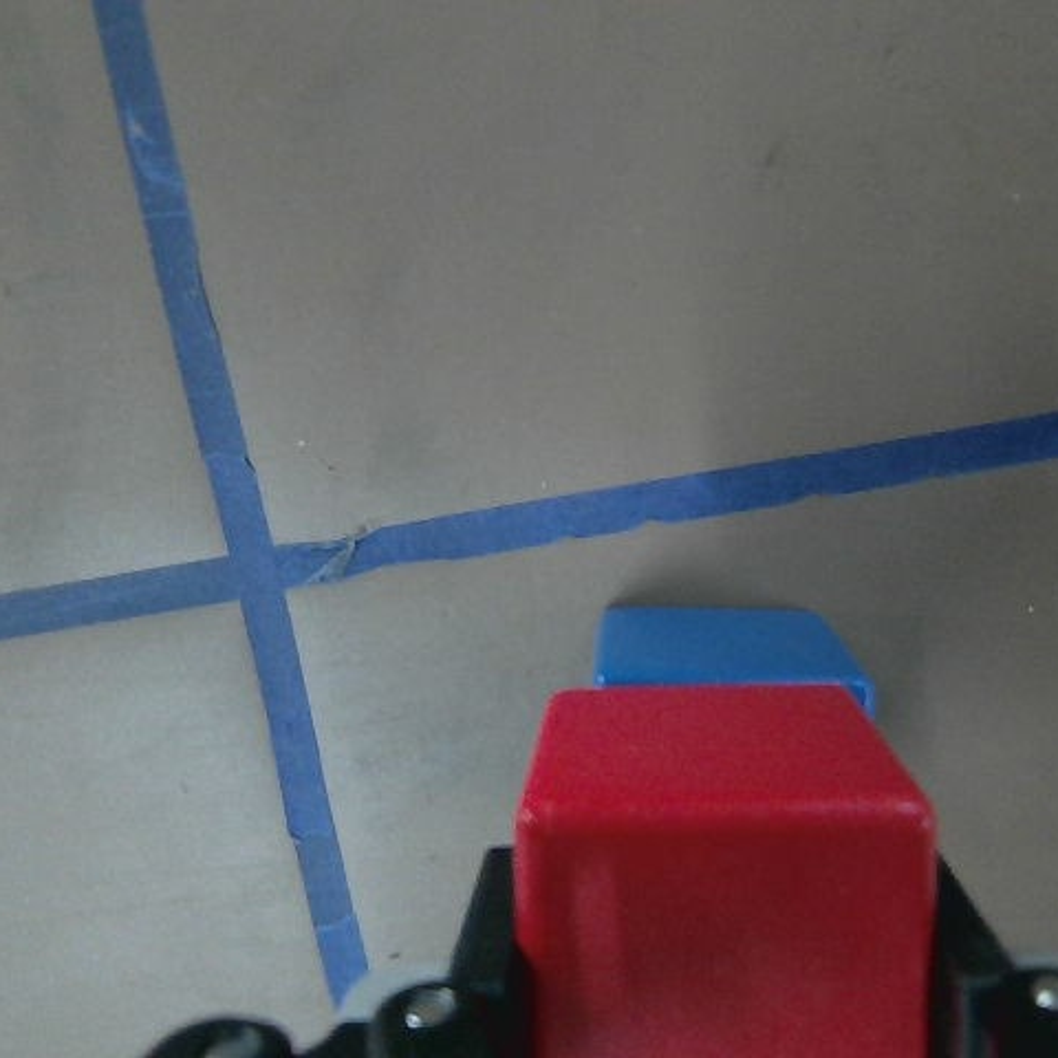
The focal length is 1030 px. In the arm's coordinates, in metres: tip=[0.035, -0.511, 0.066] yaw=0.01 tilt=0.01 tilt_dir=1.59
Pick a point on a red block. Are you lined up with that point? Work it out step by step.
Red block: at (719, 871)
Where the gripper would land: (708, 898)
Offset right in the picture ≈ -0.001 m
Offset up in the picture ≈ 0.022 m
Picture right, in the arm's axes = (cos(yaw), sin(yaw)) = (cos(0.01), sin(0.01)) = (1.000, 0.010)
Picture up, in the arm's axes = (-sin(yaw), cos(yaw)) = (-0.010, 1.000)
Move = offset right * picture right + offset up * picture up = -0.001 * (1.000, 0.010) + 0.022 * (-0.010, 1.000) = (-0.001, 0.022) m
New position = tip + move = (0.035, -0.511) + (-0.001, 0.022) = (0.034, -0.489) m
Distance to move = sqrt((-0.001)^2 + 0.022^2) = 0.022 m
Lined up (within 0.02 m)? 0.022 >= 0.02, so no
